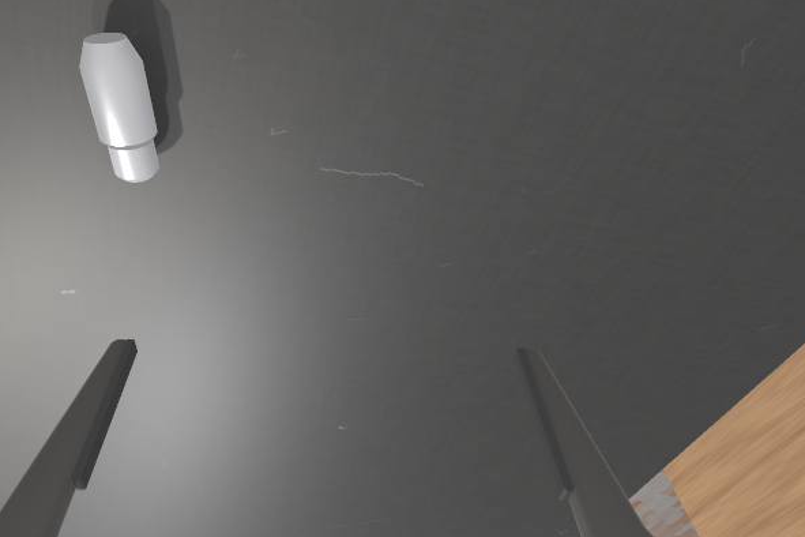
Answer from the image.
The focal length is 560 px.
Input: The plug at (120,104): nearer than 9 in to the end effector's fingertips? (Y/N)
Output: Y
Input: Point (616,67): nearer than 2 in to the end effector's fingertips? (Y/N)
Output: N
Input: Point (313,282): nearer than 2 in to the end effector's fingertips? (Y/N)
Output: N
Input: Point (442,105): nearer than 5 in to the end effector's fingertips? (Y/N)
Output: Y
